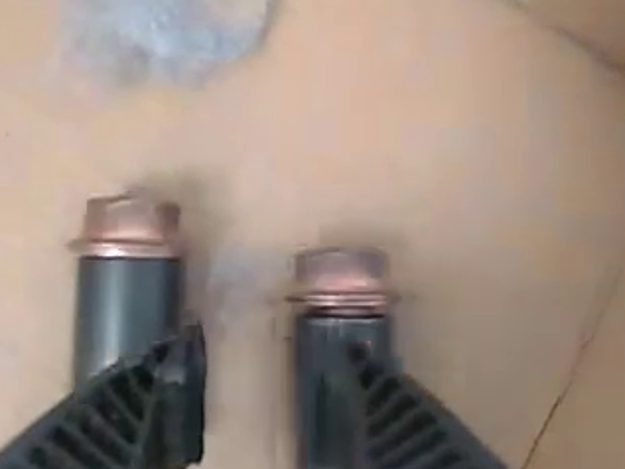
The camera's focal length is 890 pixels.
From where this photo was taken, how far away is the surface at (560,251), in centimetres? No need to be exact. Approximately 17cm
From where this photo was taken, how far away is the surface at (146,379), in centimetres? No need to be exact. Approximately 12cm
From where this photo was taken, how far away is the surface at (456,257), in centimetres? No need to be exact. Approximately 17cm
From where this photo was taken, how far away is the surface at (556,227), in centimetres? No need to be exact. Approximately 17cm
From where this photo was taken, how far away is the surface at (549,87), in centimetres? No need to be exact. Approximately 17cm
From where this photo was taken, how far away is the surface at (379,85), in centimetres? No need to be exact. Approximately 17cm
